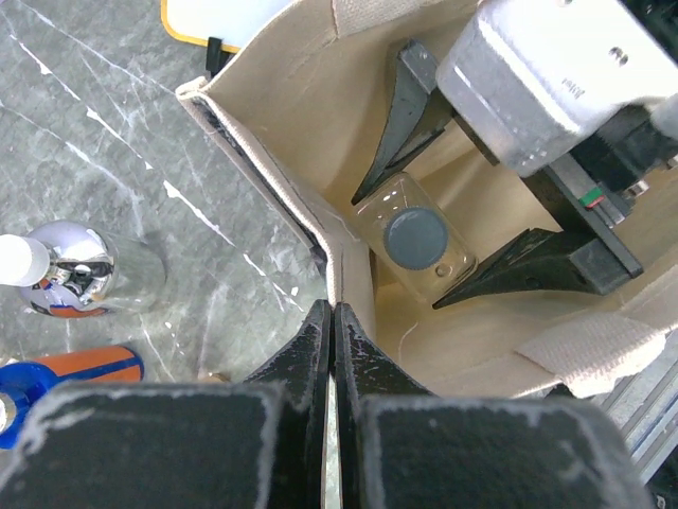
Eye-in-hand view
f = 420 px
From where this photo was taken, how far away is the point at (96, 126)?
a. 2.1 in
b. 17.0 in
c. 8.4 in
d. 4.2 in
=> b
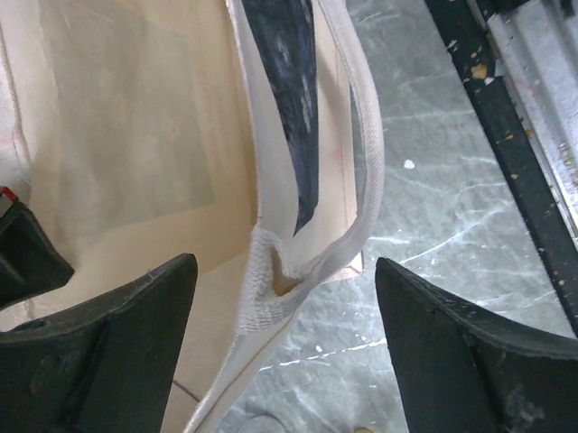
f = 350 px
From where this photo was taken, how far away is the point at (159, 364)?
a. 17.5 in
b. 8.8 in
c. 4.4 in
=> c
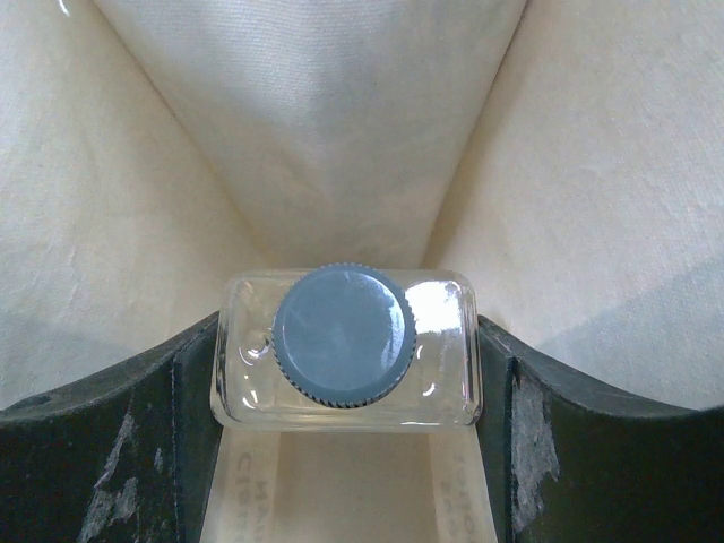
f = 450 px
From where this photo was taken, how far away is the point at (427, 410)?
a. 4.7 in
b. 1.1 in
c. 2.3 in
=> a
